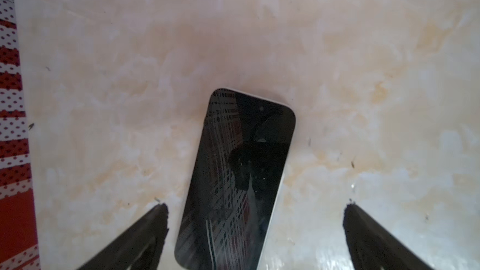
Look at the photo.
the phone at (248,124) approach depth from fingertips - 6.2 cm
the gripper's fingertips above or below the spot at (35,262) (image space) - above
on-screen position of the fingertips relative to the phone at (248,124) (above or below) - below
